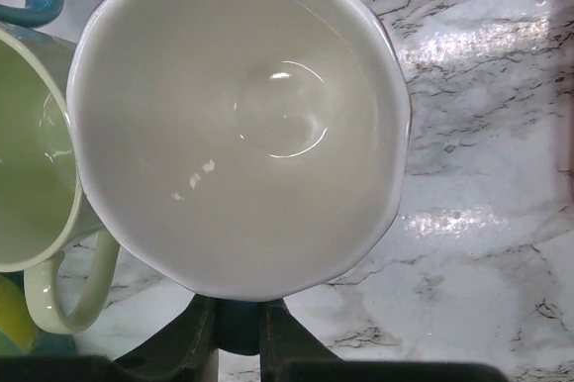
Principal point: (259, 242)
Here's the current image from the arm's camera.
Prompt: Could you estimate how far the pale green mug is from the gripper's fingertips in each direction? Please give signed x, y, z in centimeters, where the axes are x right, y down, z forward.
Response: (-11.0, -3.6, 3.3)

Prompt: With x right, y down, z forward as the camera axes, give the position of the handle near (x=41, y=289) relative to the gripper's fingertips in centimeters.
Response: (-8.3, 0.1, 0.8)

